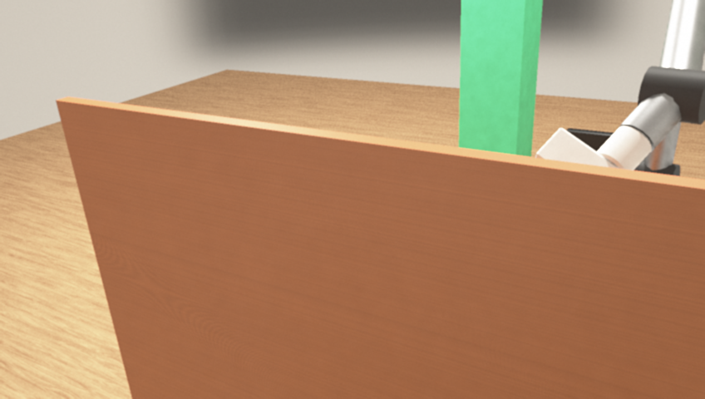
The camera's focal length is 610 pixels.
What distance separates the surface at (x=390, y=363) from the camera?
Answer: 699mm.
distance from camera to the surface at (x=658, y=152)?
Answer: 1017mm.
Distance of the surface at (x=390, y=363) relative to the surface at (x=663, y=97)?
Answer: 428mm.
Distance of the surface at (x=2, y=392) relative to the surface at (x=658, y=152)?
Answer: 2265mm.
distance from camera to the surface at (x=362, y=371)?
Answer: 728mm.
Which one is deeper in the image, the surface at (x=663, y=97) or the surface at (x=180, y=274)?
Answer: The surface at (x=180, y=274).
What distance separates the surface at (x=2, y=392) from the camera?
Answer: 2184mm.
